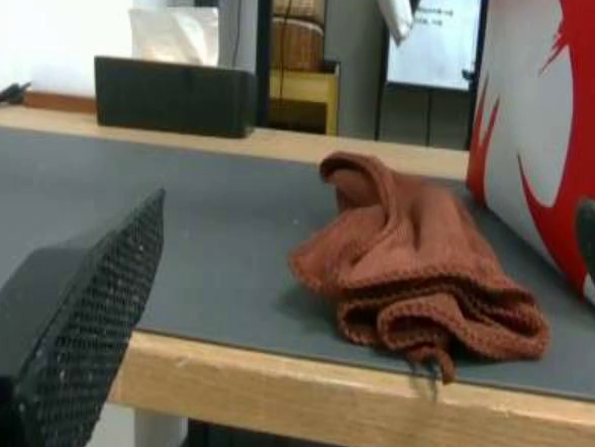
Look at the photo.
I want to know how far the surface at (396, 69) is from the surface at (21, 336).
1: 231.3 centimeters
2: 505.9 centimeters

1

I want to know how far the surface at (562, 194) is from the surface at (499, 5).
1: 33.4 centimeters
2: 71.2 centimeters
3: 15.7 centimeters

3

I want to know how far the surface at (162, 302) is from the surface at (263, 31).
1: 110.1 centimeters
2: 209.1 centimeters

1

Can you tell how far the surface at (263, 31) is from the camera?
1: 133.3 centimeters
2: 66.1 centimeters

1

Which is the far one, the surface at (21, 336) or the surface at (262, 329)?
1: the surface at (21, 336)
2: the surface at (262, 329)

2

